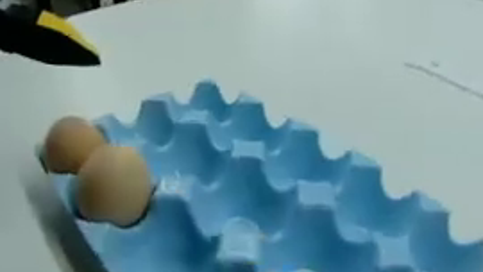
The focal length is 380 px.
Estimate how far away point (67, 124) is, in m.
0.215
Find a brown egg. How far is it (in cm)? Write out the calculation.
Position in the image: (113, 187)
Endpoints: (106, 221), (122, 147)
Size in the image = √((122 - 106)² + (221 - 147)²) = 76 px
Physical size ≈ 3.7 cm
Depth = focal length · physical size / size in the image = 380 · 3.7 / 76 = 18.5 cm
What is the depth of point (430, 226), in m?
0.158
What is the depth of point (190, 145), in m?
0.232
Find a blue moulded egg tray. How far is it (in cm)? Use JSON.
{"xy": [251, 201], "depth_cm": 19.3}
